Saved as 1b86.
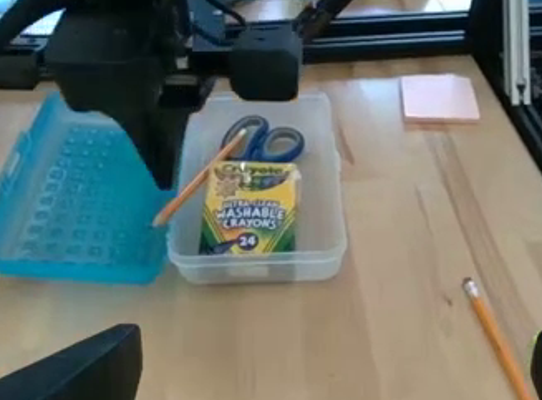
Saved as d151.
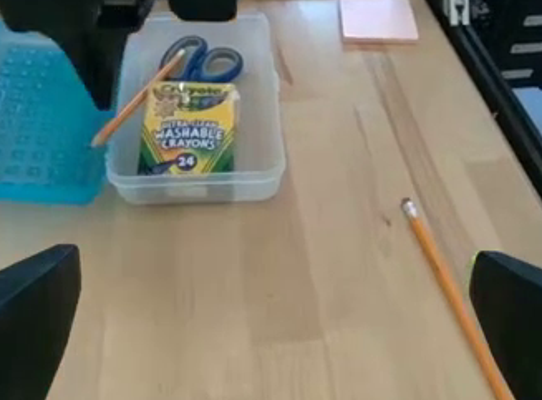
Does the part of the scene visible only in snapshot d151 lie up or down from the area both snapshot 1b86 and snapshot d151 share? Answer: down
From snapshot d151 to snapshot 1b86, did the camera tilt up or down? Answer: up
